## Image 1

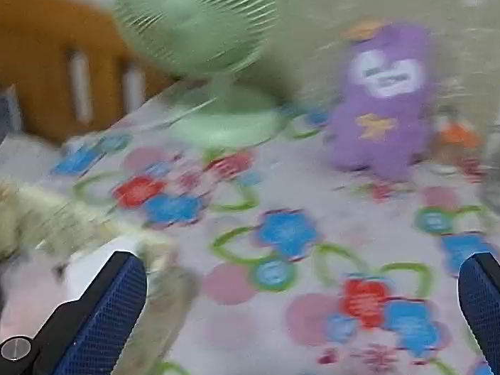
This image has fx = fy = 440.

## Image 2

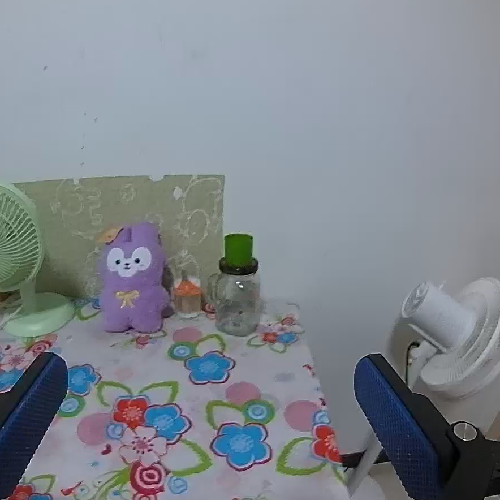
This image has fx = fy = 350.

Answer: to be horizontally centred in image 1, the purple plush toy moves left.
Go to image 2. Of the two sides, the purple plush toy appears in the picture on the left.
